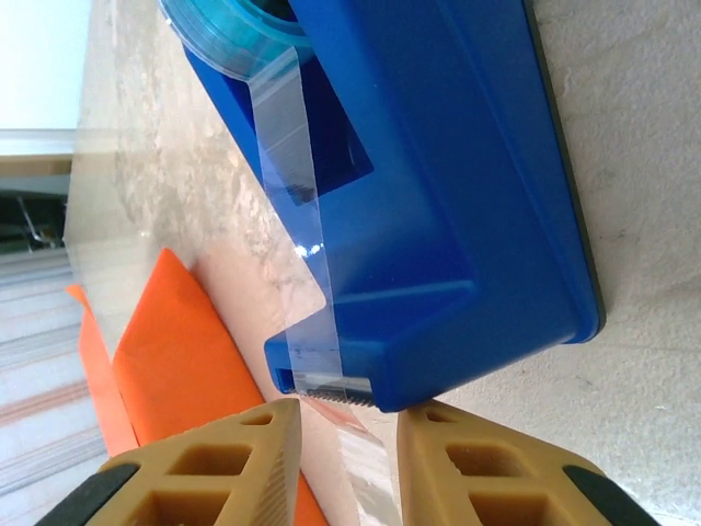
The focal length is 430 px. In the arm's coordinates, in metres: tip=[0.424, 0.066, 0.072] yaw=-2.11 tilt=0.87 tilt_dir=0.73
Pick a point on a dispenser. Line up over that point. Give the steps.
Dispenser: at (438, 197)
Spot straight below the gripper: (351, 416)
Gap right in the picture ≈ 0.013 m
Gap up in the picture ≈ 0.047 m
Picture right, in the arm's axes = (cos(yaw), sin(yaw)) = (cos(-2.11), sin(-2.11)) = (-0.513, -0.858)
Picture up, in the arm's axes = (-sin(yaw), cos(yaw)) = (0.858, -0.513)
Move = gap right × picture right + gap up × picture up = 0.013 × (-0.513, -0.858) + 0.047 × (0.858, -0.513) = (0.034, -0.035) m
Goal = tip + move = (0.424, 0.066) + (0.034, -0.035) = (0.458, 0.031) m
Distance to move = √(0.034² + (-0.035)²) = 0.049 m
Lined up already (within 0.02 m)? 0.049 ≥ 0.02, so no
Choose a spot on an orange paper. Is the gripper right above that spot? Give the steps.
Orange paper: at (175, 351)
Spot straight below the gripper: (351, 416)
Gap right in the picture ≈ -0.184 m
Gap up in the picture ≈ -0.058 m, ignoring height (the point only appears above the landing spot because of the viewpoint)
Picture right, in the arm's axes = (cos(yaw), sin(yaw)) = (cos(-2.11), sin(-2.11)) = (-0.513, -0.858)
Picture up, in the arm's axes = (-sin(yaw), cos(yaw)) = (0.858, -0.513)
Move = gap right × picture right + gap up × picture up = -0.184 × (-0.513, -0.858) + (-0.058) × (0.858, -0.513) = (0.045, 0.188) m
Goal = tip + move = (0.424, 0.066) + (0.045, 0.188) = (0.469, 0.254) m
Distance to move = √(0.045² + 0.188²) = 0.193 m
Lined up (within 0.02 m)? 0.193 ≥ 0.02, so no
